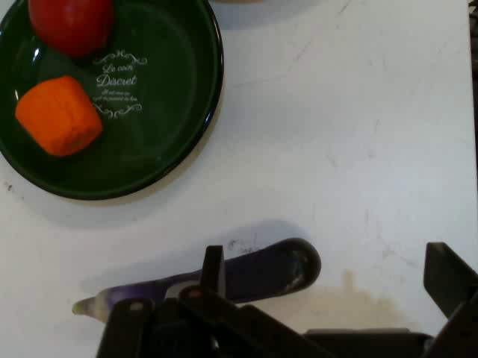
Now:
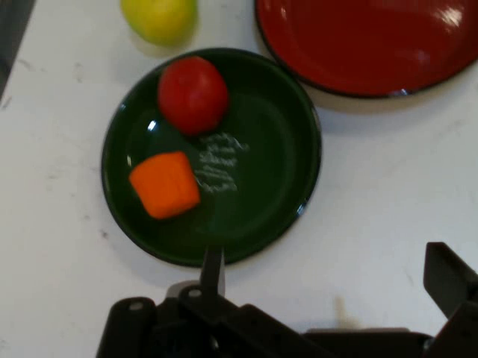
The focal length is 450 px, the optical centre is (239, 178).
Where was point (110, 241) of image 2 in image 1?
[17, 193]
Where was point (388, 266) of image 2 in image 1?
[308, 160]
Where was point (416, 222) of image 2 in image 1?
[331, 110]
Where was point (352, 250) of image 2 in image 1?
[271, 151]
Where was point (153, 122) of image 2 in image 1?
[37, 50]
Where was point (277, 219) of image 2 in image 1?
[189, 133]
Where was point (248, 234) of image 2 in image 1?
[162, 155]
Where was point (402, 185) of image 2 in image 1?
[312, 74]
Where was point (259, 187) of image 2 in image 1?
[166, 103]
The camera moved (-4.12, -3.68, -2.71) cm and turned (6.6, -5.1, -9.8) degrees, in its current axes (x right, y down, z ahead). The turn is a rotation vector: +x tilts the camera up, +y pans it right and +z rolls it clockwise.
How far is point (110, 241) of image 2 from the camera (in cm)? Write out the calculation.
Match in image 1: (17, 193)
Lens distortion: small
Without the rotation = (17, 193) rotated by (-6.6, 5.1, 9.8) degrees = (60, 210)
Parallax in x = 60 - 110 = -50 px
Pixels from centre = 60 - 239 = -179 px
Depth = (focal length * move right - pixels from centre * move ahead) / parallax = (450 * (-4.12) - (-179) * (-2.71)) / (-50) = (-1854 - 485.09) / (-50) = -2339.09 / (-50) = 46.8 cm
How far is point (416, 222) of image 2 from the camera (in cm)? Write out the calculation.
Match in image 1: (331, 110)
Lens distortion: small
Without the rotation = (331, 110) rotated by (-6.6, 5.1, 9.8) degrees = (379, 181)
Parallax in y = 181 - 222 = -41 px
Pixels from centre = 181 - 178 = 3 px
Depth = (focal length * move down - pixels from centre * move ahead) / parallax = (450 * (-3.68) - 3 * (-2.71)) / (-41) = (-1656 - (-8.13)) / (-41) = -1647.87 / (-41) = 40.2 cm
